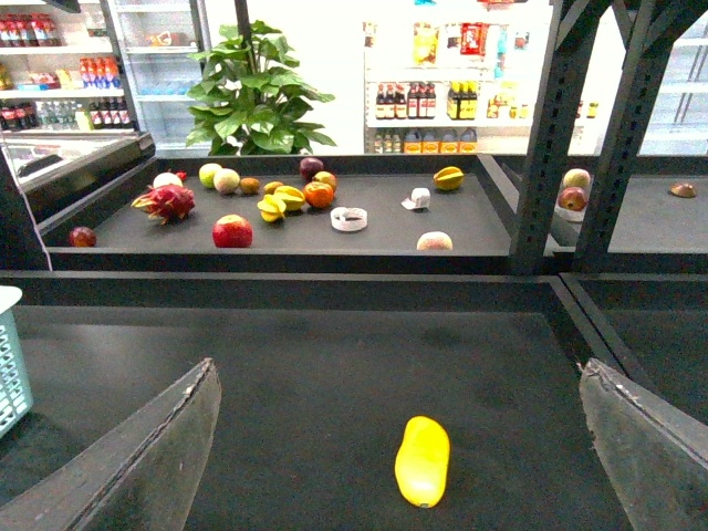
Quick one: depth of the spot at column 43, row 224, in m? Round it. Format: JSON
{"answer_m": 1.04}

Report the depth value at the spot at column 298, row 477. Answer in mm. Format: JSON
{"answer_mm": 551}

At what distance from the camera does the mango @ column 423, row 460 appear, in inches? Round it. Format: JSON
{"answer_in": 20}

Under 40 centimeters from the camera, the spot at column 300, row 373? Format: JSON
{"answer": false}

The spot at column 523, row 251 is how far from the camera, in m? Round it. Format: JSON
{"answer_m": 0.82}

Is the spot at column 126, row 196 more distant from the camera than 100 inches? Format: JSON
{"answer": false}

